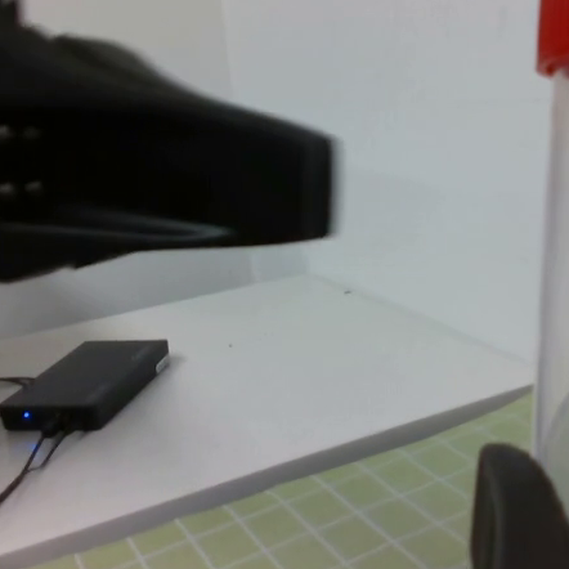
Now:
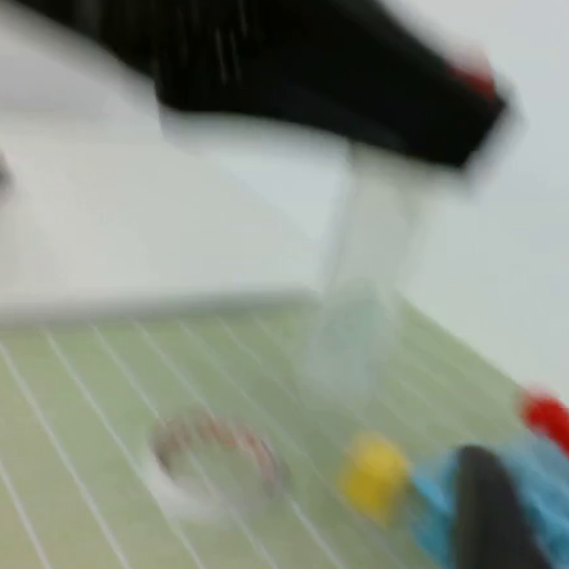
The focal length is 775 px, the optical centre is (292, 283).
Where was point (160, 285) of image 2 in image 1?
[338, 431]
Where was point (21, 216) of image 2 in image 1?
[191, 398]
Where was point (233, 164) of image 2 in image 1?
[385, 287]
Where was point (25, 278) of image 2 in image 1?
[204, 460]
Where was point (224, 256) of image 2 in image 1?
[398, 384]
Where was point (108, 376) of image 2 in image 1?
[305, 546]
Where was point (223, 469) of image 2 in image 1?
out of view
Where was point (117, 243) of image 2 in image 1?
[287, 399]
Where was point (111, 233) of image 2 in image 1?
[279, 391]
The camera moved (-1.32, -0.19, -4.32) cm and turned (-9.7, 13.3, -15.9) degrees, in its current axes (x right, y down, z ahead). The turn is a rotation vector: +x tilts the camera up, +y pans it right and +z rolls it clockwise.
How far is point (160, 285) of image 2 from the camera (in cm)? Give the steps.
Same point in image 1: (338, 431)
Lens distortion: small
With the camera's turn undone = (338, 431) rotated by (9.7, -13.3, 15.9) degrees = (135, 282)
Disparity in x = 135 - 160 = -25 px
Pixels from centre = 135 - 292 = -157 px
Depth = (focal length * move right - pixels from centre * move ahead) / disparity = (775 * (-1.32) - (-157) * (-4.32)) / (-25) = (-1023 - 678.24) / (-25) = -1701.24 / (-25) = 68.0 cm
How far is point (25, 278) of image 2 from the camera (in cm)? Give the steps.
Same point in image 1: (204, 460)
Lens distortion: small
With the camera's turn undone = (204, 460) rotated by (9.7, -13.3, 15.9) degrees = (-10, 276)
Disparity in x = -10 - 25 = -35 px
Pixels from centre = -10 - 292 = -302 px
Depth = (focal length * move right - pixels from centre * move ahead) / disparity = (775 * (-1.32) - (-302) * (-4.32)) / (-35) = (-1023 - 1304.64) / (-35) = -2327.64 / (-35) = 66.5 cm
